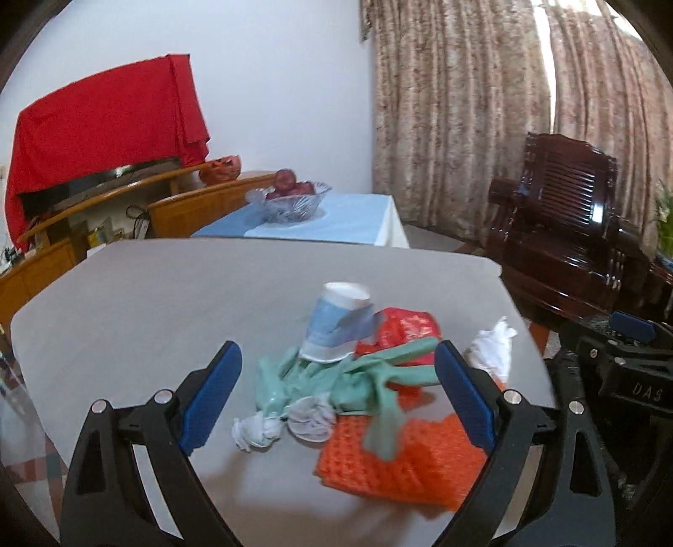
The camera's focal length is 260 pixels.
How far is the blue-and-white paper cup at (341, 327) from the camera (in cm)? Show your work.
Actual size ≈ 8.3 cm
Opposite edges: (330, 362), (356, 283)
Apparent size = √((356 − 330)² + (362 − 283)²) = 83 px
Depth = focal length × actual size ÷ apparent size = 260 × 8.3 ÷ 83 = 26.0 cm
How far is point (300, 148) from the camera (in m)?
1.906
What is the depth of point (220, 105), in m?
1.323
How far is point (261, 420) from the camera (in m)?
0.182
